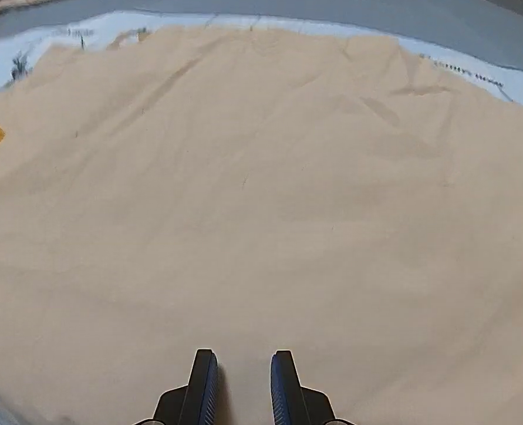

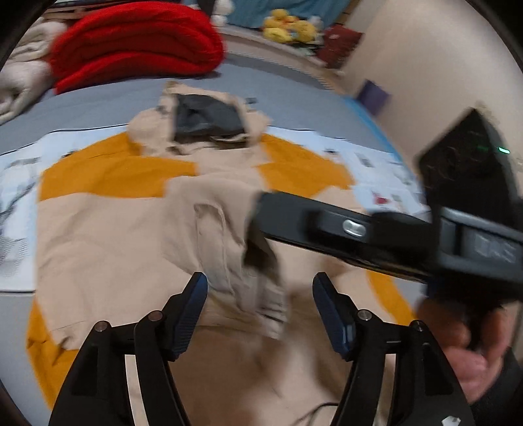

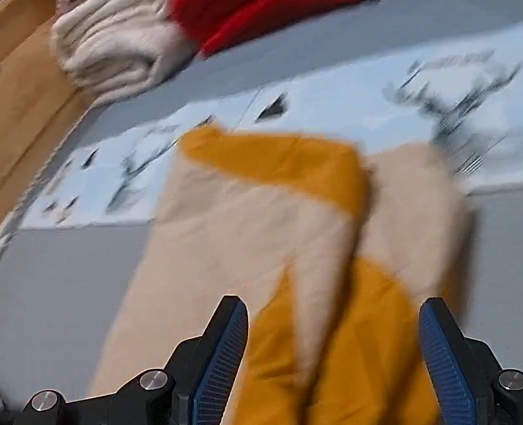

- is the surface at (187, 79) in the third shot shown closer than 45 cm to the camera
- No.
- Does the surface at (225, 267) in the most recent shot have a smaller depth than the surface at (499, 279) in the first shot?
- No.
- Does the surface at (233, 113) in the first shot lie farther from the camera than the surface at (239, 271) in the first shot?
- Yes.
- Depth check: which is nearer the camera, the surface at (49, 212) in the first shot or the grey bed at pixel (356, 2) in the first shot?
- The surface at (49, 212) in the first shot.
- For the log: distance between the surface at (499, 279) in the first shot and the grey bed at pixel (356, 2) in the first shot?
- 55.6 cm.
